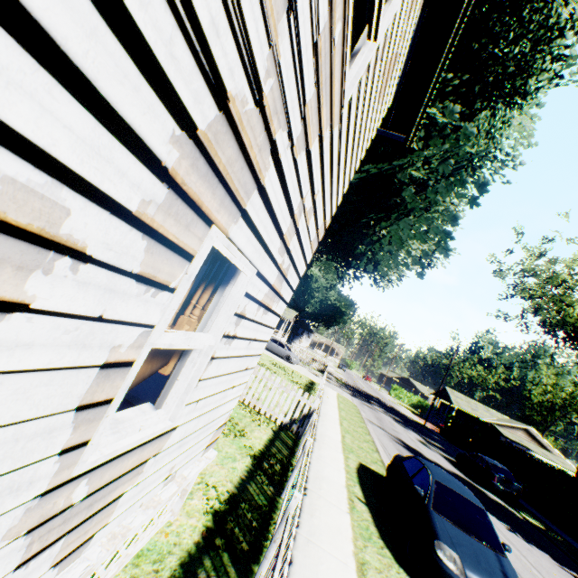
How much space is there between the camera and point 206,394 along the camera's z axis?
3037mm

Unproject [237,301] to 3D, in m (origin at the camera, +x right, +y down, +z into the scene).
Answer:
(-0.48, 0.11, 2.65)

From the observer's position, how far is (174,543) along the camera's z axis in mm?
3859

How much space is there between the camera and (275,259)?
315 cm

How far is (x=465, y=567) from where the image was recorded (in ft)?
17.1

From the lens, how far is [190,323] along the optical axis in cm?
251

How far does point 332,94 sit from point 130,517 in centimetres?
419

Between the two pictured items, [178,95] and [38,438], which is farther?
[38,438]

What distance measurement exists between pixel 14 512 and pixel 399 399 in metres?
75.6

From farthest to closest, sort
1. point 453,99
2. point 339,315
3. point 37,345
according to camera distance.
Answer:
point 339,315, point 453,99, point 37,345

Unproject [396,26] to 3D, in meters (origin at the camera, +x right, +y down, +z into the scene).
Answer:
(1.30, -3.15, 3.47)

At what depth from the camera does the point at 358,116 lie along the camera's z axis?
3648 mm

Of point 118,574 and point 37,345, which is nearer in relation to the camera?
point 37,345

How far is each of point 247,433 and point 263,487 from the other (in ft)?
7.41

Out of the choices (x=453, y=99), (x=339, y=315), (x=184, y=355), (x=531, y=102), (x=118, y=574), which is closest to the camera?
(x=184, y=355)

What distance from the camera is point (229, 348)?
307 centimetres

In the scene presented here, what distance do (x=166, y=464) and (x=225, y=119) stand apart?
10.2 feet

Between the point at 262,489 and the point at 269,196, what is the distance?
20.4 feet

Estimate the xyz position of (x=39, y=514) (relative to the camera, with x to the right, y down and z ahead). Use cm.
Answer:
(-128, 115, 148)

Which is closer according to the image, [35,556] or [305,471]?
[35,556]

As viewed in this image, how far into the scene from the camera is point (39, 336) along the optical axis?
105 cm

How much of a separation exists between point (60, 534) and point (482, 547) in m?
7.67

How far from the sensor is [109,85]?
90 cm
